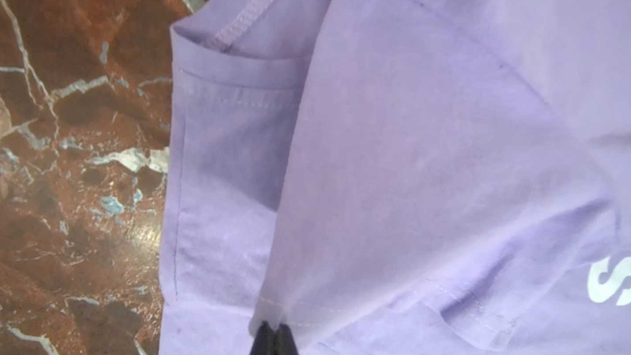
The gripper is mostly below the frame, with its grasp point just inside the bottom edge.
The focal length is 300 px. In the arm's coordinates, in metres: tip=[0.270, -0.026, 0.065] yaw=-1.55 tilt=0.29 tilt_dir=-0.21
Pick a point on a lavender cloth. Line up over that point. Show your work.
Lavender cloth: at (435, 25)
Going straight down, the gripper lands at: (262, 257)
Offset right in the image ≈ 0.073 m
Offset up in the image ≈ 0.102 m
Image right, in the arm's axes = (cos(yaw), sin(yaw)) = (cos(-1.55), sin(-1.55)) = (0.021, -1.000)
Image up, in the arm's axes = (-sin(yaw), cos(yaw)) = (1.000, 0.021)
Move = offset right × image right + offset up × image up = 0.073 × (0.021, -1.000) + 0.102 × (1.000, 0.021) = (0.104, -0.071) m
New position = tip + move = (0.270, -0.026) + (0.104, -0.071) = (0.374, -0.097) m
Distance to move = √(0.104² + (-0.071)²) = 0.126 m
Lined up before the move (within 0.02 m)? 0.126 ≥ 0.02, so no
